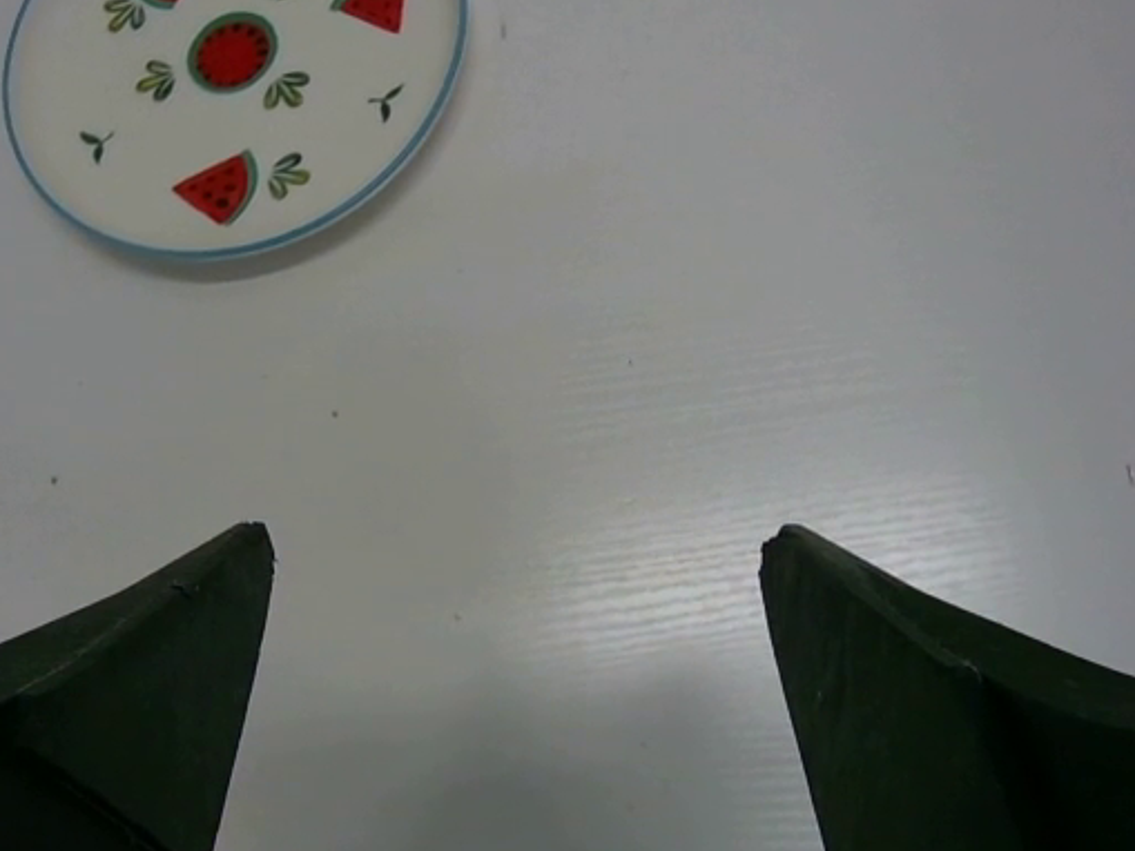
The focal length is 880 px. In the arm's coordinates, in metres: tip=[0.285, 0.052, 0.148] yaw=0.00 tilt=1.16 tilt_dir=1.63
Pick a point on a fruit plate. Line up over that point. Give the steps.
Fruit plate: at (235, 56)
Going straight down, the gripper lands at: (590, 619)
Gap right in the image ≈ -0.152 m
Gap up in the image ≈ 0.251 m
Image right, in the arm's axes = (cos(yaw), sin(yaw)) = (cos(0.00), sin(0.00)) = (1.000, 0.000)
Image up, in the arm's axes = (-sin(yaw), cos(yaw)) = (0.000, 1.000)
Move = gap right × image right + gap up × image up = -0.152 × (1.000, 0.000) + 0.251 × (0.000, 1.000) = (-0.152, 0.251) m
New position = tip + move = (0.285, 0.052) + (-0.152, 0.251) = (0.133, 0.303) m
Distance to move = √((-0.152)² + 0.251²) = 0.293 m
Lined up before the move (within 0.02 m)? 0.293 ≥ 0.02, so no
